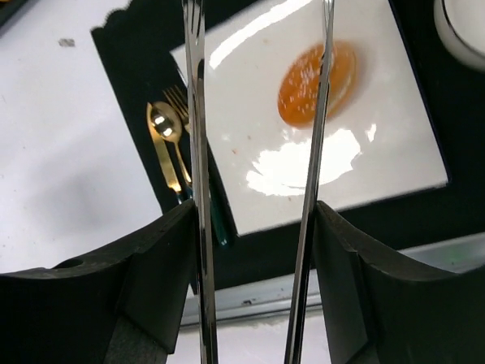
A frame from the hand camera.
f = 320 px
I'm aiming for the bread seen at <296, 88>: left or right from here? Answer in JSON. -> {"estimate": "right"}
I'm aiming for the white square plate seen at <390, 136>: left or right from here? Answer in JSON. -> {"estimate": "right"}
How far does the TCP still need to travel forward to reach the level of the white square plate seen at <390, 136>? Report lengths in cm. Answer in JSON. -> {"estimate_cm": 12.0}
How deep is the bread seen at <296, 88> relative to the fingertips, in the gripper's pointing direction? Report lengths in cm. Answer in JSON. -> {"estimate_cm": 15.5}
